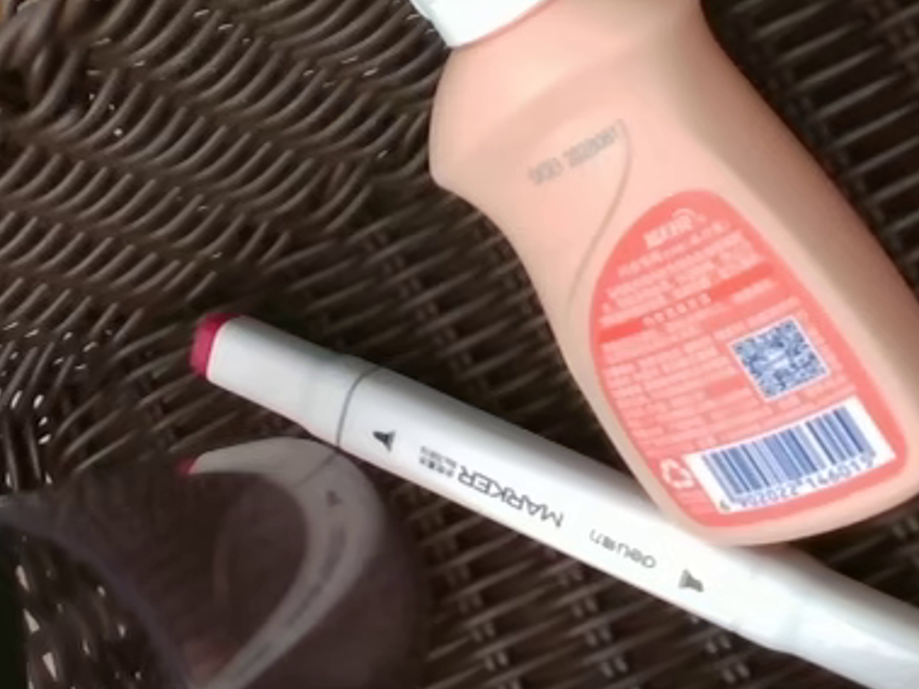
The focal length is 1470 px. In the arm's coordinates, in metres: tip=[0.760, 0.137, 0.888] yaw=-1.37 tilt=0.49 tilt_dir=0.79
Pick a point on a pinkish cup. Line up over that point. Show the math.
Pinkish cup: at (248, 588)
Where the gripper would land: (673, 398)
Offset right in the image ≈ -0.065 m
Offset up in the image ≈ -0.031 m
Image right, in the arm's axes = (cos(yaw), sin(yaw)) = (cos(-1.37), sin(-1.37)) = (0.199, -0.980)
Image up, in the arm's axes = (-sin(yaw), cos(yaw)) = (0.980, 0.199)
Move = offset right · image right + offset up · image up = -0.065 · (0.199, -0.980) + (-0.031) · (0.980, 0.199) = (-0.043, 0.058) m
Goal = tip + move = (0.760, 0.137) + (-0.043, 0.058) = (0.717, 0.195) m
Length of the move = √((-0.043)² + 0.058²) = 0.072 m
Lined up before moving (within 0.02 m)? 0.072 ≥ 0.02, so no
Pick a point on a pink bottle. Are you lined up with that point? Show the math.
Pink bottle: at (685, 270)
Where the gripper would land: (673, 398)
Offset right in the image ≈ 0.003 m
Offset up in the image ≈ 0.020 m
Image right, in the arm's axes = (cos(yaw), sin(yaw)) = (cos(-1.37), sin(-1.37)) = (0.199, -0.980)
Image up, in the arm's axes = (-sin(yaw), cos(yaw)) = (0.980, 0.199)
Move = offset right · image right + offset up · image up = 0.003 · (0.199, -0.980) + 0.020 · (0.980, 0.199) = (0.020, 0.001) m
Goal = tip + move = (0.760, 0.137) + (0.020, 0.001) = (0.780, 0.138) m
Length of the move = √(0.020² + 0.001²) = 0.02002 m
Lined up (within 0.02 m)? 0.02002 ≥ 0.02, so no
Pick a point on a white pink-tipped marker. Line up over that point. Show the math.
White pink-tipped marker: at (561, 513)
Where the gripper would land: (673, 398)
Offset right in the image ≈ -0.025 m
Offset up in the image ≈ -0.026 m
Image right, in the arm's axes = (cos(yaw), sin(yaw)) = (cos(-1.37), sin(-1.37)) = (0.199, -0.980)
Image up, in the arm's axes = (-sin(yaw), cos(yaw)) = (0.980, 0.199)
Move = offset right · image right + offset up · image up = -0.025 · (0.199, -0.980) + (-0.026) · (0.980, 0.199) = (-0.030, 0.019) m
Goal = tip + move = (0.760, 0.137) + (-0.030, 0.019) = (0.730, 0.156) m
Length of the move = √((-0.030)² + 0.019²) = 0.036 m
Lined up before moving (within 0.02 m)? 0.036 ≥ 0.02, so no
